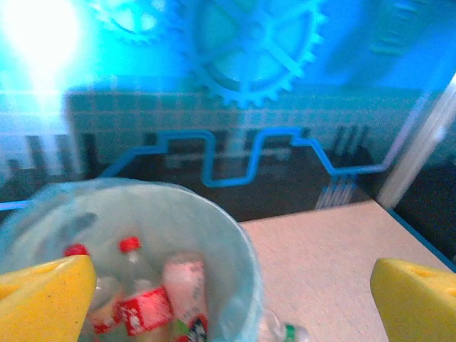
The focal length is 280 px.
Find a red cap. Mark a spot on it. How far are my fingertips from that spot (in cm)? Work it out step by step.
Where the fingertips would meet: pixel (231, 272), depth ≈ 9.3 cm
Red cap: pixel (130, 244), depth ≈ 40.8 cm
Forward = object depth - fingertip depth = 40.8 - 9.3 = 31.5 cm
Right of the fingertips ≈ -14.5 cm
Down from the fingertips ≈ 7.4 cm
Total distance = √(forward² + right² + down²) = √(31.5² + (-14.5)² + 7.4²) = 35.5 cm
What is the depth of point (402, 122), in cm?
77.2
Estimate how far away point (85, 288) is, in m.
0.088
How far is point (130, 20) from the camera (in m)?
0.419
